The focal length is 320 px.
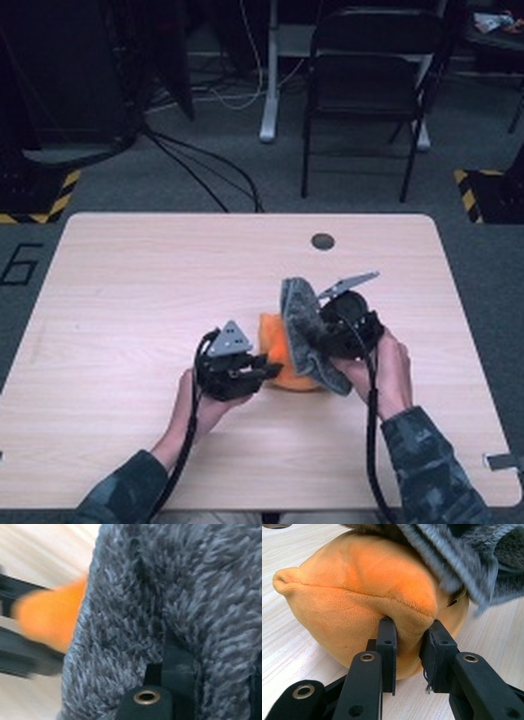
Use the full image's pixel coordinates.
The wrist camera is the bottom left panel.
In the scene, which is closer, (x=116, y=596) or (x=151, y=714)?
(x=151, y=714)

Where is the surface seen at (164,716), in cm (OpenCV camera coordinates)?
(0.7, 1.9, 6.4)

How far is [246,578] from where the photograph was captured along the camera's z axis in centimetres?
7.3

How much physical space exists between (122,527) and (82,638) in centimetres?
3.5

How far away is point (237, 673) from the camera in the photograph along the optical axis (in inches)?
2.90

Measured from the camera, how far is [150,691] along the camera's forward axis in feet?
0.240

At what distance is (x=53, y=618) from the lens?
4.56 inches

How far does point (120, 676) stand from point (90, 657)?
1.1 cm

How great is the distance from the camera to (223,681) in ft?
0.244

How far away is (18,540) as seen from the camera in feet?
0.907

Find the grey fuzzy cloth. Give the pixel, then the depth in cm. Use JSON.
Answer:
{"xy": [227, 561], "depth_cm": 7.4}

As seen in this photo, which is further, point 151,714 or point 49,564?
point 49,564

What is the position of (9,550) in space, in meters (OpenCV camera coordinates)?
(-0.095, -0.057, 0.274)

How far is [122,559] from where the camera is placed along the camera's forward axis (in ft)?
0.286

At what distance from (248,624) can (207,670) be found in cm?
1.5

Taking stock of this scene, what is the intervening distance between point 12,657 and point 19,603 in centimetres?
2.4

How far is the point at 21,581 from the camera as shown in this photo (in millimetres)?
160

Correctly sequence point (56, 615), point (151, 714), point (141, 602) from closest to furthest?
point (151, 714) < point (141, 602) < point (56, 615)
